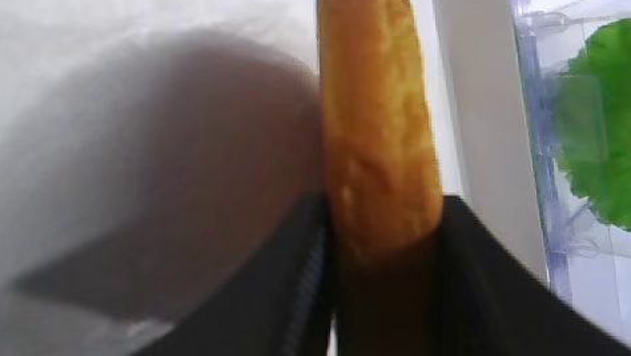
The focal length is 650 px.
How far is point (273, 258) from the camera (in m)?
0.092
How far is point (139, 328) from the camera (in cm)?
14.9
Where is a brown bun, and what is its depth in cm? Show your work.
Position in the image: (385, 194)
Edge pixels: (332, 204), (441, 196)
Apparent size = sqrt((441 - 332)^2 + (204 - 196)^2) = 109 px
Physical size ≈ 1.8 cm
Distance = focal length * physical size / apparent size = 650 * 1.8 / 109 = 10.7 cm
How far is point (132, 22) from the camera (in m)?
0.147
